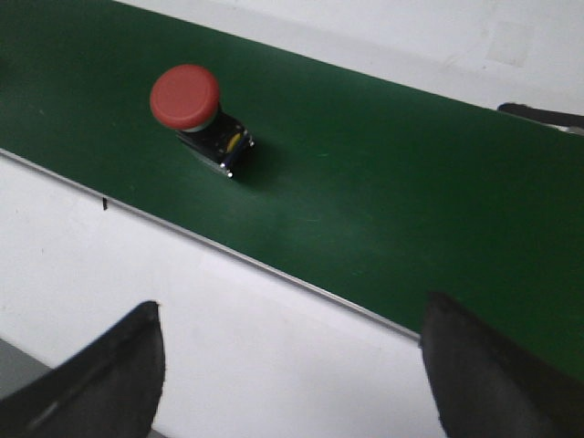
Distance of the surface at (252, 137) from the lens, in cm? 30.6 cm.
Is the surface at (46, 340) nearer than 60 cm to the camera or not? Yep.
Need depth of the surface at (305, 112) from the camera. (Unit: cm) 30.5 cm.
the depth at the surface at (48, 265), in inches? 14.9 in.
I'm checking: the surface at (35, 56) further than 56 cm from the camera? Nope.
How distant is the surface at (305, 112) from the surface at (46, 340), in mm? 271 mm.
